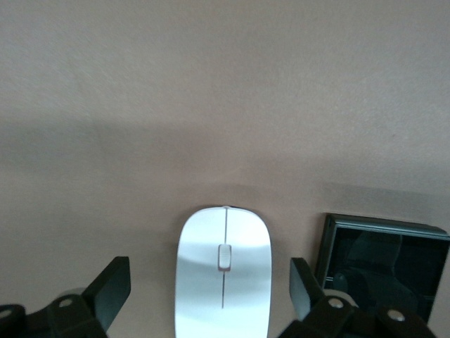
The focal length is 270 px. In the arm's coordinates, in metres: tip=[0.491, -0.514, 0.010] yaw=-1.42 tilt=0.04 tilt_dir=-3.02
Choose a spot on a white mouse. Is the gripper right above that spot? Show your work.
White mouse: at (222, 276)
Spot straight below the gripper: (210, 275)
Offset right in the picture ≈ 0.008 m
Offset up in the picture ≈ 0.003 m
Picture right, in the arm's axes = (cos(yaw), sin(yaw)) = (cos(-1.42), sin(-1.42)) = (0.150, -0.989)
Picture up, in the arm's axes = (-sin(yaw), cos(yaw)) = (0.989, 0.150)
Move = offset right * picture right + offset up * picture up = 0.008 * (0.150, -0.989) + 0.003 * (0.989, 0.150) = (0.004, -0.007) m
Goal = tip + move = (0.491, -0.514) + (0.004, -0.007) = (0.495, -0.521) m
Distance to move = sqrt(0.004^2 + (-0.007)^2) = 0.008 m
Lined up (within 0.02 m)? 0.008 < 0.02, so yes
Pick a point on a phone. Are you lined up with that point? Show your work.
Phone: at (382, 265)
Spot straight below the gripper: (210, 275)
Offset right in the picture ≈ 0.107 m
Offset up in the picture ≈ 0.003 m
Picture right, in the arm's axes = (cos(yaw), sin(yaw)) = (cos(-1.42), sin(-1.42)) = (0.150, -0.989)
Picture up, in the arm's axes = (-sin(yaw), cos(yaw)) = (0.989, 0.150)
Move = offset right * picture right + offset up * picture up = 0.107 * (0.150, -0.989) + 0.003 * (0.989, 0.150) = (0.019, -0.105) m
Goal = tip + move = (0.491, -0.514) + (0.019, -0.105) = (0.510, -0.619) m
Distance to move = sqrt(0.019^2 + (-0.105)^2) = 0.107 m
Lined up (within 0.02 m)? 0.107 >= 0.02, so no
